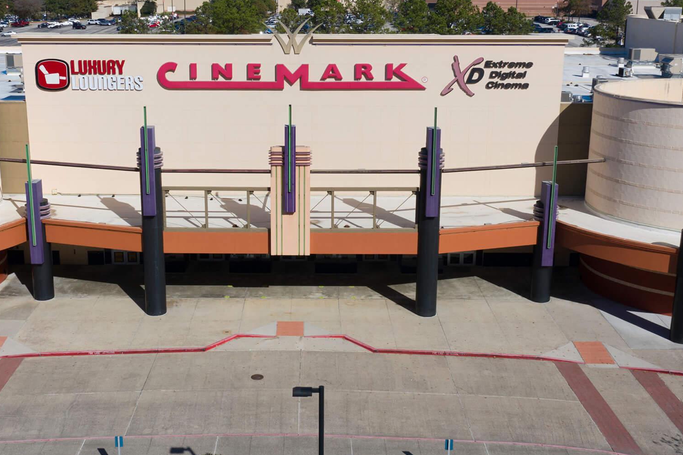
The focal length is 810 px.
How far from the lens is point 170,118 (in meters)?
38.1

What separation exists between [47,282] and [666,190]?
27.2 meters

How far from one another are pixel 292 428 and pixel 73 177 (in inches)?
752

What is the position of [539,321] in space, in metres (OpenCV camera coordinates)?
(8.42, 3.99, 35.35)

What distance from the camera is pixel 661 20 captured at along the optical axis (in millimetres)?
58663

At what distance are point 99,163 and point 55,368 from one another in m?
11.8

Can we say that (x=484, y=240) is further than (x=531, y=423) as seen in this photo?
Yes

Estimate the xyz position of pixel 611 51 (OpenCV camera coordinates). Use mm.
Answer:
(20224, -13280, 61725)

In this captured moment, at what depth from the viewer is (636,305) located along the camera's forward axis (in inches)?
1448

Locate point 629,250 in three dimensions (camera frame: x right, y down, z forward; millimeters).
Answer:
(11782, 921, 34024)

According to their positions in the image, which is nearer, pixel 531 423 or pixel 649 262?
pixel 531 423

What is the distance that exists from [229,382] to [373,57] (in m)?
16.7

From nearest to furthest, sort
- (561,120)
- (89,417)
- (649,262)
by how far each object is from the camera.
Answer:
(89,417) → (649,262) → (561,120)

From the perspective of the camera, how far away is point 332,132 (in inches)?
1516

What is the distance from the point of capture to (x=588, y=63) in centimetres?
5493

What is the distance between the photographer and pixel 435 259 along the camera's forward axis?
34668 millimetres

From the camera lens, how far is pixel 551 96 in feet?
128

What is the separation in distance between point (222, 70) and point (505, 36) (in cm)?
1315

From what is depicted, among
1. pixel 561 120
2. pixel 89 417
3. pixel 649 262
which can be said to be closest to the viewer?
pixel 89 417

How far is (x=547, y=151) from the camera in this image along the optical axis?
131ft

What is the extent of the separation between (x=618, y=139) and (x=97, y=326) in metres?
24.0

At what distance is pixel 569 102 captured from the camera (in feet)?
131

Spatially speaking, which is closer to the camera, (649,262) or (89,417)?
(89,417)
